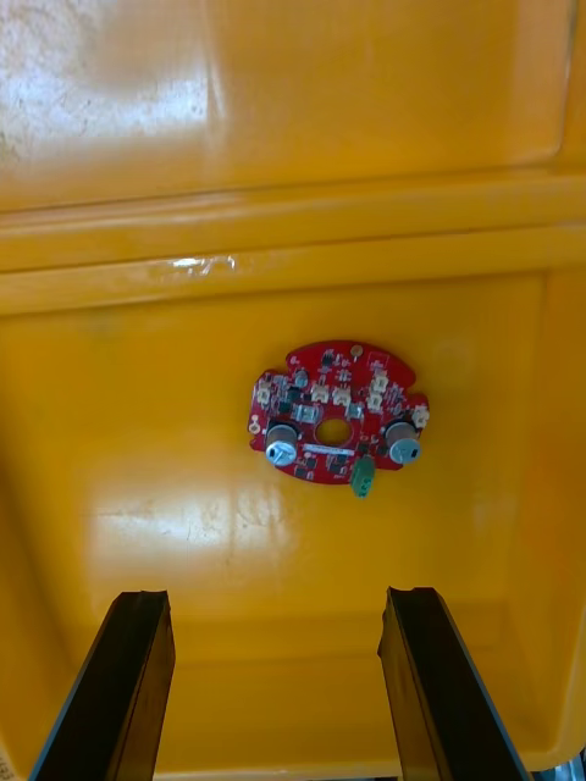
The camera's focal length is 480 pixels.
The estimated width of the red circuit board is 3.4 inches.
